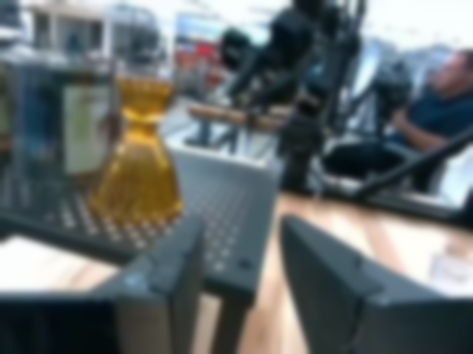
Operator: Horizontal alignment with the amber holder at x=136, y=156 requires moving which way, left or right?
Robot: left
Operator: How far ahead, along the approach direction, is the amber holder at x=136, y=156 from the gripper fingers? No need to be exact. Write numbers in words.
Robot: one hundred nine millimetres
